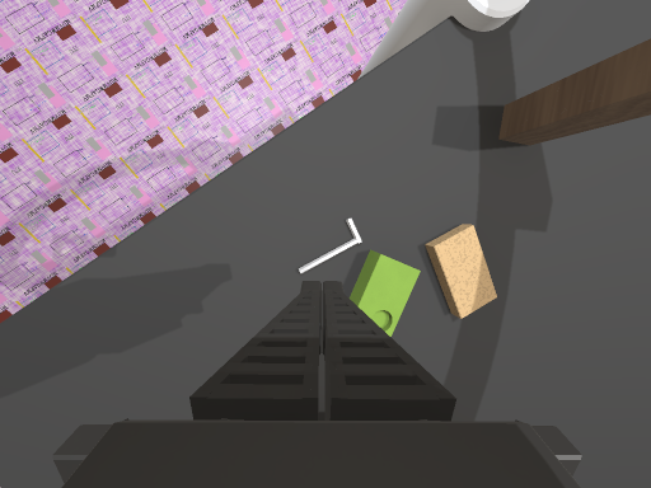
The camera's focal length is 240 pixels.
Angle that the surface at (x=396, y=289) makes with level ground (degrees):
0
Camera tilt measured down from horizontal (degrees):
76
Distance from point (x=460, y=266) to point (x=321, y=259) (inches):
5.5
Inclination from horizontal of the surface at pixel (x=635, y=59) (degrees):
90
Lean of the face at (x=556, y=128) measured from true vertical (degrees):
1
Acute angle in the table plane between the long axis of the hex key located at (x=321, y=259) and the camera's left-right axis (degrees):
27
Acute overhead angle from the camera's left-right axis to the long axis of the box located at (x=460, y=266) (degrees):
64
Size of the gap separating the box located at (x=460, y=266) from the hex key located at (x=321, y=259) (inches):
2.7
